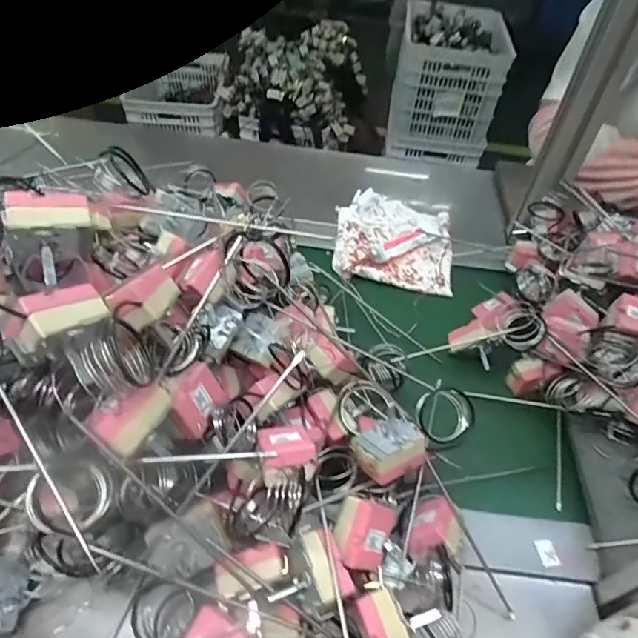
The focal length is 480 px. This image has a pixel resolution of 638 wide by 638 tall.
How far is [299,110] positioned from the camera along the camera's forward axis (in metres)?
1.65

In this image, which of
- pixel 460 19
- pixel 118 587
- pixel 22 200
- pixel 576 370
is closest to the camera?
pixel 22 200

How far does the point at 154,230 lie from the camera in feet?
1.30

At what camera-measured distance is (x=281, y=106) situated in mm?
1667

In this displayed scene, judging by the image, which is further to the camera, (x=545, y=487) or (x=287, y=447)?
(x=545, y=487)

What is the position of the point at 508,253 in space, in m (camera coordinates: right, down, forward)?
(0.233, -0.079, 0.596)

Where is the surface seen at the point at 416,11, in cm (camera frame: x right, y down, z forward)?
(33.7, -105.1, 173.9)

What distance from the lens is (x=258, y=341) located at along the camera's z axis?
37.1 cm

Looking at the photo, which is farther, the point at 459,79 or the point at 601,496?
the point at 459,79

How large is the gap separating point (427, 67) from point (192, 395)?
4.908 feet

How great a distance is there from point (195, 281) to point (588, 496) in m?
0.37

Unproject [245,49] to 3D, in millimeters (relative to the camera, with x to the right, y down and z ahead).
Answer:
(-248, -910, 1714)

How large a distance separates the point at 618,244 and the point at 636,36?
0.630 ft

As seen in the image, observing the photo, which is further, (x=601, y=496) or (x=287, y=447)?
(x=601, y=496)

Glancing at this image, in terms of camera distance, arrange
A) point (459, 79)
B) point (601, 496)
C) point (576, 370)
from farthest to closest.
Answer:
1. point (459, 79)
2. point (576, 370)
3. point (601, 496)

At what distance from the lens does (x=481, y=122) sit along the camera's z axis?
1.57 metres

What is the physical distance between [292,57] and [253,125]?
0.25 m

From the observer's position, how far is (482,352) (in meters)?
0.49

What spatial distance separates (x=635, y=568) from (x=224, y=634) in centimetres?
28.4

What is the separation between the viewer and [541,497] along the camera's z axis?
1.426 ft

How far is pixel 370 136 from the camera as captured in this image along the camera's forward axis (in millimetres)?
1871

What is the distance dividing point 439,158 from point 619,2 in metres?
1.26

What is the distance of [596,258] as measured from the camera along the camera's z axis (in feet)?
1.60
